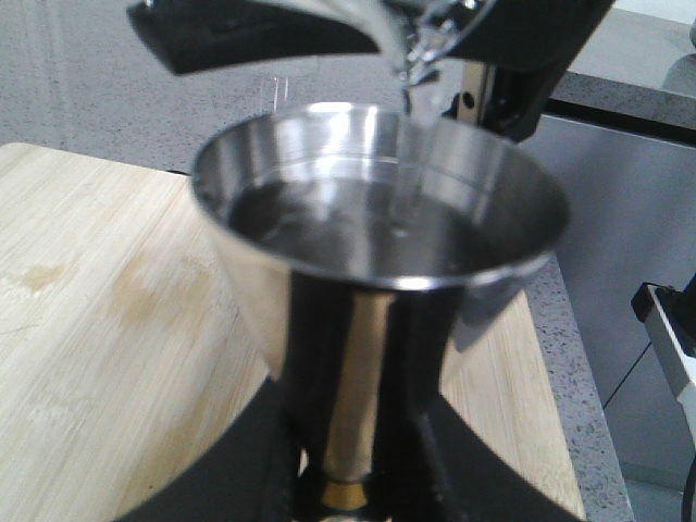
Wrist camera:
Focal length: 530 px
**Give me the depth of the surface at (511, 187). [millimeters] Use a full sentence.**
In camera coordinates, the surface at (511, 187) has a depth of 94 mm.

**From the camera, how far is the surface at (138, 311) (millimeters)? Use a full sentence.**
The depth of the surface at (138, 311) is 209 mm.

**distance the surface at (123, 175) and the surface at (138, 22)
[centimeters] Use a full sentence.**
The 3D distance between the surface at (123, 175) and the surface at (138, 22) comes to 22.1 cm.

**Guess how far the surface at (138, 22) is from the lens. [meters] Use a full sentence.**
In this image, the depth of the surface at (138, 22) is roughly 0.080 m.

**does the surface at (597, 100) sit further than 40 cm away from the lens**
yep

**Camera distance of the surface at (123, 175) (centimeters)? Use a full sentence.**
Measured from the camera, the surface at (123, 175) is 28.3 cm away.

